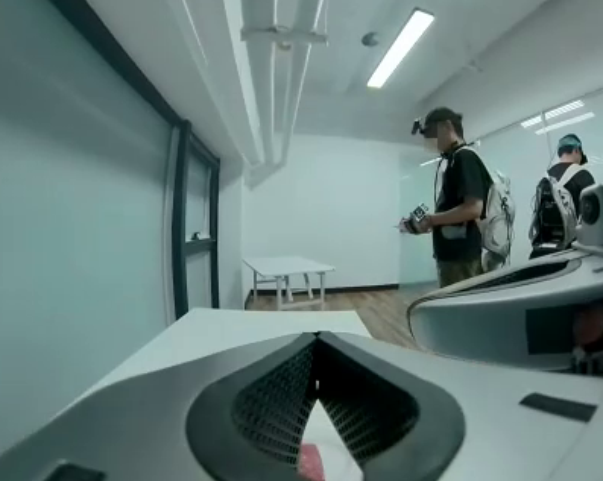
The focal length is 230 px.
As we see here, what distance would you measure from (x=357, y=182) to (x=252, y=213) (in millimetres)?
1592

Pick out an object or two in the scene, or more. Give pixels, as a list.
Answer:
- meat (310,463)

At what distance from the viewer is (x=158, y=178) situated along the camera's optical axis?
1.196 m

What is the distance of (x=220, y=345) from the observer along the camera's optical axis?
565 millimetres

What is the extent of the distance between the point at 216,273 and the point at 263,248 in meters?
1.003

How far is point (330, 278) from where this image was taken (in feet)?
11.025

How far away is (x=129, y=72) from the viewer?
2.314 ft

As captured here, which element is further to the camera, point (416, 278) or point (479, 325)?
point (416, 278)

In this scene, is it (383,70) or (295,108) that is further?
(383,70)

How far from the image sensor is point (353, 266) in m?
3.397

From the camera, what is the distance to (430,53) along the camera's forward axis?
2103mm

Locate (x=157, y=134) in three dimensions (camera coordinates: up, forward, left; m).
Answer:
(0.582, 1.107, 0.817)

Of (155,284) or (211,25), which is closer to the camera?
(211,25)

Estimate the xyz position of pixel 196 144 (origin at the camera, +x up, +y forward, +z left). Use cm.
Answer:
(69.5, 154.3, 78.0)

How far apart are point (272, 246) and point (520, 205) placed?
10.530ft

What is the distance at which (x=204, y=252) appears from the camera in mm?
2068

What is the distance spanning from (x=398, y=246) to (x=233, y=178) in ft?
8.809

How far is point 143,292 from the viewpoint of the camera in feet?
3.580
